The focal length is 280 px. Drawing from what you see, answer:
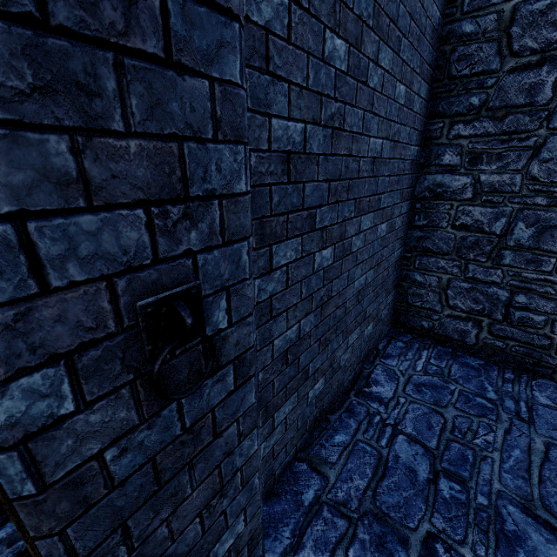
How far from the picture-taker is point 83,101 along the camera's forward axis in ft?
2.19

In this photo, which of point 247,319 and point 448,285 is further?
point 448,285

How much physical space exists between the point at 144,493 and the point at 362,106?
9.69 feet

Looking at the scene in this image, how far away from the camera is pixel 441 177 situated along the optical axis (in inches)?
165

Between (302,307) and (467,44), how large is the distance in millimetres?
4142

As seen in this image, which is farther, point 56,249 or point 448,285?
point 448,285

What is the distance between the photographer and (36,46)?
0.58m

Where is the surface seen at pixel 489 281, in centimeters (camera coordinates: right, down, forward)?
(318, 5, 420)

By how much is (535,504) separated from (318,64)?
415 cm

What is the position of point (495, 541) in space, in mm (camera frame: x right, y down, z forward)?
(1815, 2201, 2328)

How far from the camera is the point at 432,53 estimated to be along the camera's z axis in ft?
11.7

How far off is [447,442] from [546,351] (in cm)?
227

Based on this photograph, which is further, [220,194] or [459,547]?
[459,547]

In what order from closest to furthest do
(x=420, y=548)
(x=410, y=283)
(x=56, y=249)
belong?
(x=56, y=249) < (x=420, y=548) < (x=410, y=283)

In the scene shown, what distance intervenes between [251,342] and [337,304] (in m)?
1.72

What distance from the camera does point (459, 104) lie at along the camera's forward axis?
382 cm

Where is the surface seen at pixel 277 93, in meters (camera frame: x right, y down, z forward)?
(-0.01, -1.05, 1.58)

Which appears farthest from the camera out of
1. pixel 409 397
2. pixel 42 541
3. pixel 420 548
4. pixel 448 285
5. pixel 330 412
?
pixel 448 285

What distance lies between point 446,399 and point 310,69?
4113mm

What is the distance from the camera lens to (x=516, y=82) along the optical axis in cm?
343

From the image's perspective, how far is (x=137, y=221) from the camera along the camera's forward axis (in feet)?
2.72

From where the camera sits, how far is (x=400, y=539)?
2346 mm

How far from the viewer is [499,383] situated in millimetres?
4027
